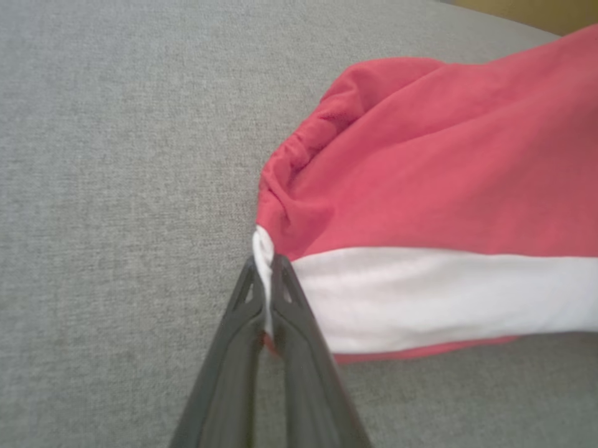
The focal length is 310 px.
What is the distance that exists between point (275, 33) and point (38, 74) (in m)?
0.135

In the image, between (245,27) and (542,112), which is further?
(245,27)

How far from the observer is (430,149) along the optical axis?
12.6 centimetres

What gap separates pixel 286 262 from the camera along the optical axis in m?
0.094

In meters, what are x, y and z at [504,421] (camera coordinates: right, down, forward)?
(0.080, 0.077, 0.120)

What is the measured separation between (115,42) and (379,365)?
20.1 cm

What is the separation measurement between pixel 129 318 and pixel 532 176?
0.160 metres

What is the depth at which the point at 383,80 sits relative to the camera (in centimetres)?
12.8

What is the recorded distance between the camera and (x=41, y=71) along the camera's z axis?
0.430 feet

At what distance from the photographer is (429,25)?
0.889ft

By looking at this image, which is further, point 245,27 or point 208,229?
point 245,27

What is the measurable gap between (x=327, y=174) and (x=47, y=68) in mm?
143

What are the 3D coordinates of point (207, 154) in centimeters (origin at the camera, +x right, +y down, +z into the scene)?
(-4.0, -3.1, 13.2)

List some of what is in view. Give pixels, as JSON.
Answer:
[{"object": "garment", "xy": [460, 175]}]

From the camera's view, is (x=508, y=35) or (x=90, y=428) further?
(x=508, y=35)

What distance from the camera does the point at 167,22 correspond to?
0.572 feet

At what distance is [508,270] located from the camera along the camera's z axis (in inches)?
4.73

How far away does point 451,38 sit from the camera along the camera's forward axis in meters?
0.264
